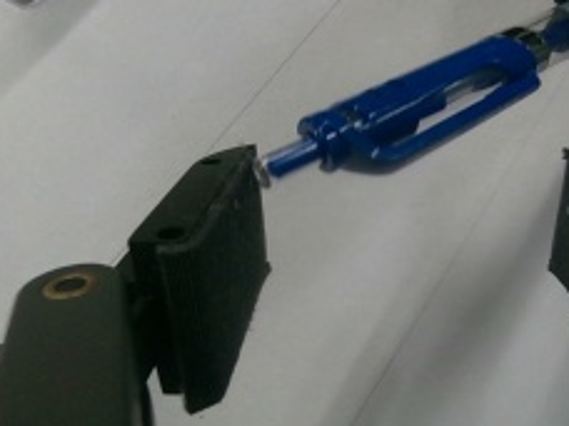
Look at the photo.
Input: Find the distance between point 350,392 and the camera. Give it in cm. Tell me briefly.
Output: The distance from the camera to point 350,392 is 14.4 centimeters.
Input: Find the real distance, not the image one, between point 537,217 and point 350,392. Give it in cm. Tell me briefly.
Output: As the crow flies, point 537,217 to point 350,392 is 7.6 centimeters.
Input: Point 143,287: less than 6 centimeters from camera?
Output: No
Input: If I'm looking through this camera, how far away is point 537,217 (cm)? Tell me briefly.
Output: Measured from the camera, point 537,217 is 15.5 centimeters away.
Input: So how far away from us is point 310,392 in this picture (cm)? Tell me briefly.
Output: The distance from the camera to point 310,392 is 14.7 centimeters.
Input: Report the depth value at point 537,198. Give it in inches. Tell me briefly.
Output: From where the picture was taken, point 537,198 is about 6.2 inches away.
